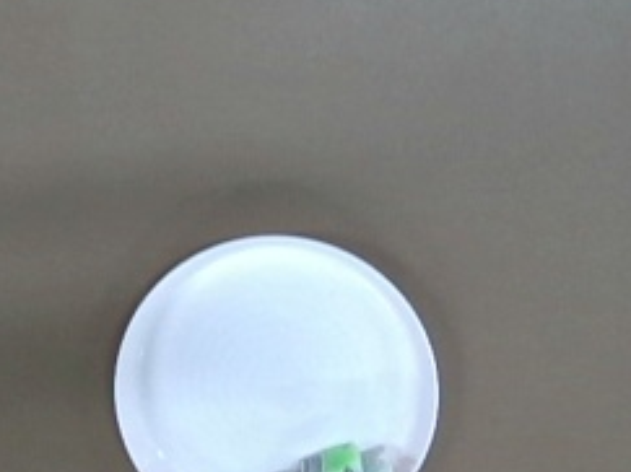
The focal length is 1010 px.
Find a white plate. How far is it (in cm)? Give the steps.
Pixel: (273, 351)
Opposite edges: (115, 392), (437, 392)
Size in the image = 437 - 115 = 322 px
Actual size: about 18.4 cm
Distance = focal length * actual size / size in the image = 1010 * 18.4 / 322 = 57.7 cm
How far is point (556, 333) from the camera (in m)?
0.577
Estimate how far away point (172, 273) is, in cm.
56.8
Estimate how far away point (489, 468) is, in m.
0.589
